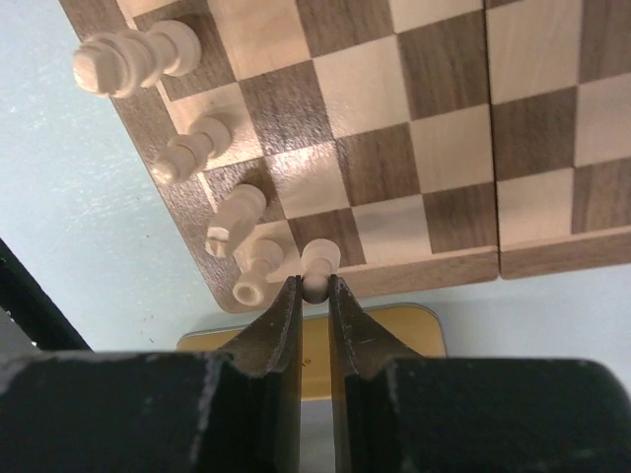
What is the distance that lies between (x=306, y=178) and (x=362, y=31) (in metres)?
0.059

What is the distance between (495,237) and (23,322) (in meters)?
0.323

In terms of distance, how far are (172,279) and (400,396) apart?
0.227 m

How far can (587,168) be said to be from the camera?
14.4 centimetres

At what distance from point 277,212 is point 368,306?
3.53 inches

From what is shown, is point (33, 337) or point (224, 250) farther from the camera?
point (33, 337)

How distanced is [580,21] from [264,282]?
14.4cm

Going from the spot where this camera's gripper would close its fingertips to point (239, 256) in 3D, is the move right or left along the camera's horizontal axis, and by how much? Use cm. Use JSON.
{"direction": "left", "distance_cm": 3.8}

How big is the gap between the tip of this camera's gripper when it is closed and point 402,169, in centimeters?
5.6

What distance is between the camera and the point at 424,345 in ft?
0.654

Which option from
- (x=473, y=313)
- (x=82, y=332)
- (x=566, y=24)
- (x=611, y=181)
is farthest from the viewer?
(x=82, y=332)

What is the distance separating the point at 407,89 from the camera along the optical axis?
13.8 centimetres

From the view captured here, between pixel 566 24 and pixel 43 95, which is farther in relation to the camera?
pixel 43 95

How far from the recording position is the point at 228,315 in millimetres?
248

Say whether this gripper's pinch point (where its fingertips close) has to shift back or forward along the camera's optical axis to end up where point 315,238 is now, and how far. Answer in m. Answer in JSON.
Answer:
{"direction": "forward", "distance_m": 0.028}

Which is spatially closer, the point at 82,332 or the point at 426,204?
the point at 426,204

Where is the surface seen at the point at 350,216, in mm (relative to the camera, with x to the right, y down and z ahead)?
(13, -10, 169)

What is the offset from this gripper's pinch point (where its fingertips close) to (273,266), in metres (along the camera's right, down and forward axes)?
(-0.020, -0.004, 0.029)

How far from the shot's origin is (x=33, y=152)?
20.3 cm

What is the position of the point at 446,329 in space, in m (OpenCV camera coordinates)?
(0.076, 0.054, 0.230)

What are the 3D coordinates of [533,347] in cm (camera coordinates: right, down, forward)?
(12.8, 6.5, 22.9)

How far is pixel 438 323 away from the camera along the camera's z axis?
221 mm

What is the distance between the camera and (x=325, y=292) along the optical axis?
0.471 feet

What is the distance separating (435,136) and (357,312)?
0.261 ft

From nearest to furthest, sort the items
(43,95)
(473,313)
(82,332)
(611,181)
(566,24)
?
(566,24), (611,181), (43,95), (473,313), (82,332)

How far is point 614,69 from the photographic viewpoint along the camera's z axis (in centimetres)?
12.6

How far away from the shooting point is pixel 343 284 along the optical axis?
0.130 metres
